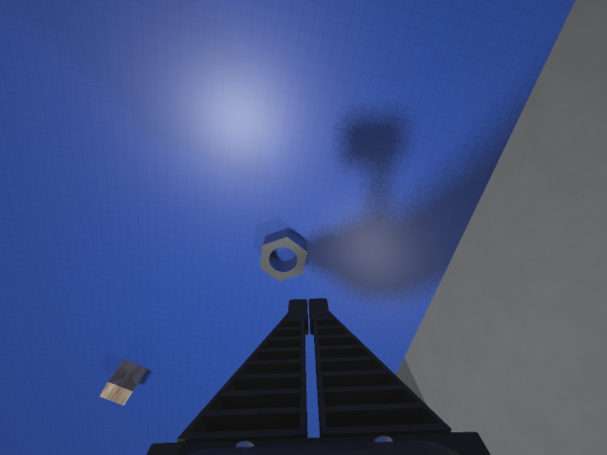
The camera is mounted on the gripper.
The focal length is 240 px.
From where the picture was taken, the cube near (123, 382) is about 262 millimeters away.
The Euclidean distance from the cube near (123, 382) to the nut near (280, 265) measures 218 millimeters.
In this image, the depth of the nut near (280, 265) is roughly 226 millimeters.
